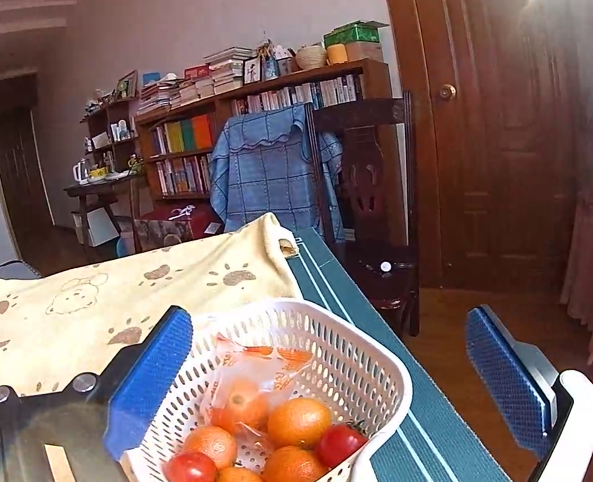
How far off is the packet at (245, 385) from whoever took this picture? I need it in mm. About 221mm from the camera.
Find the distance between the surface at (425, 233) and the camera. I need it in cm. Approximately 154.8cm.
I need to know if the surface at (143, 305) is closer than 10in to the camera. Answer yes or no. No.
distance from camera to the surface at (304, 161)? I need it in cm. 130.9cm or so.
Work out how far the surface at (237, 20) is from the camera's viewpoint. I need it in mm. Around 1628mm.
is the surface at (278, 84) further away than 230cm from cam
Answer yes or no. No.
